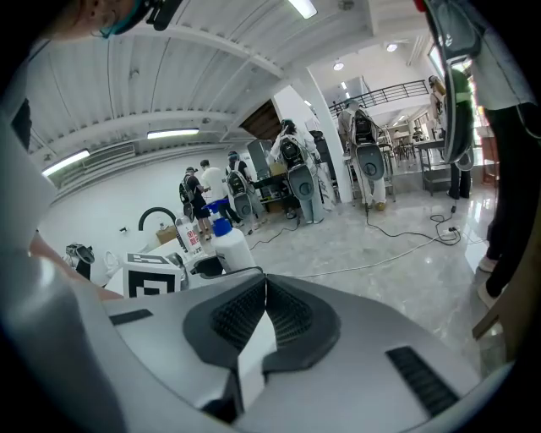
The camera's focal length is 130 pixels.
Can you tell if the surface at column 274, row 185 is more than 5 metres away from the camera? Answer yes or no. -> No.
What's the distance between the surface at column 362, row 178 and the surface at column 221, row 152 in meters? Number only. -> 4.56
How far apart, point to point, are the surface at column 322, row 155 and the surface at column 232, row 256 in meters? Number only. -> 2.93
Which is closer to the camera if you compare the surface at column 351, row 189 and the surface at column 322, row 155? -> surface at column 351, row 189
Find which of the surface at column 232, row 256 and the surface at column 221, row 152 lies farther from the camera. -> surface at column 221, row 152
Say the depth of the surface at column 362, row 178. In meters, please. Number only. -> 1.51
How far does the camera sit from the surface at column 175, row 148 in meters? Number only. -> 2.98
